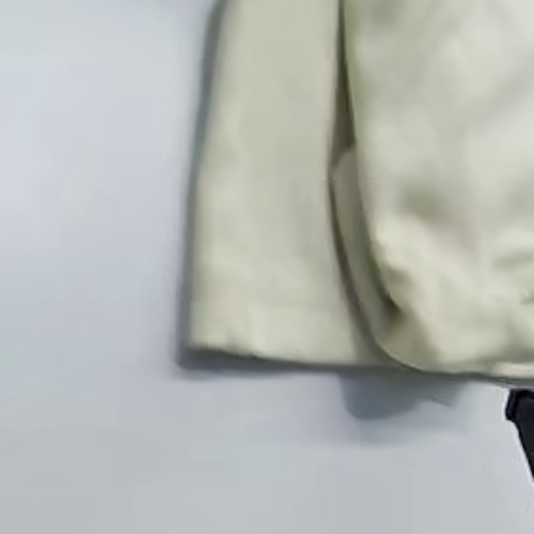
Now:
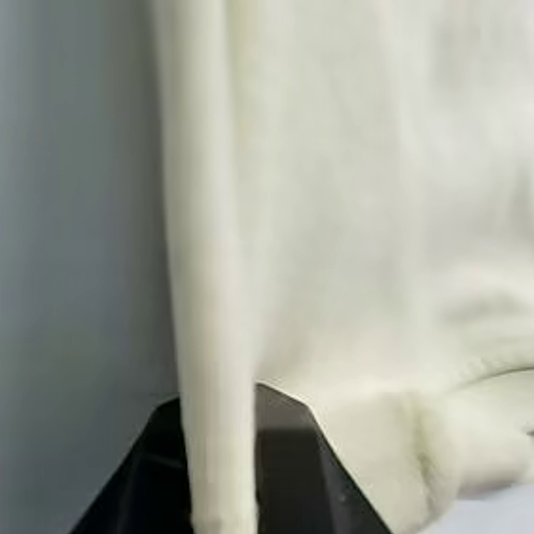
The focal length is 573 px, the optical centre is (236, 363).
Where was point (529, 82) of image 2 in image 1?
[468, 100]
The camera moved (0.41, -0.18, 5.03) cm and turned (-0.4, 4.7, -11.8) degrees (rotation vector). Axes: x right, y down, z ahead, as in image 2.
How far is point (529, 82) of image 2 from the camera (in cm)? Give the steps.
Match in image 1: (468, 100)
Lens distortion: small
Corrected for the turn = (468, 100) rotated by (0.4, -4.7, 11.8) degrees = (463, 151)
Shift in y = 151 - 82 = 69 px
Pixels from centre = 151 - 363 = -212 px
Depth = (focal length · move down - pixels from centre · move ahead) / shift = (573 · (-0.18) - (-212) · 5.03) / 69 = (-103.14 - (-1066.36)) / 69 = 963.22 / 69 = 14.0 cm
